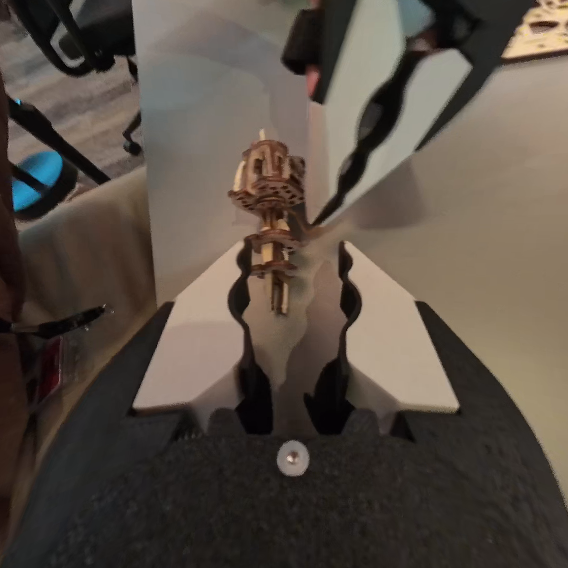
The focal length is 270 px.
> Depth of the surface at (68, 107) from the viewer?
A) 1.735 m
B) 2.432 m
A)
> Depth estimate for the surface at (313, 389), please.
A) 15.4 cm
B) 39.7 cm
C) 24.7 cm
A)
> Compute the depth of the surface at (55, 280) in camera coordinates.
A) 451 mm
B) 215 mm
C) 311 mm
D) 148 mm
C)
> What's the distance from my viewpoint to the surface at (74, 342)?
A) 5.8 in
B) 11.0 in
B)
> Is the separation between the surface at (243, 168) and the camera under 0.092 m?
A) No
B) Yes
A)
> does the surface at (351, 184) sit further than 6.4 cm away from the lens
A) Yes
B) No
A)
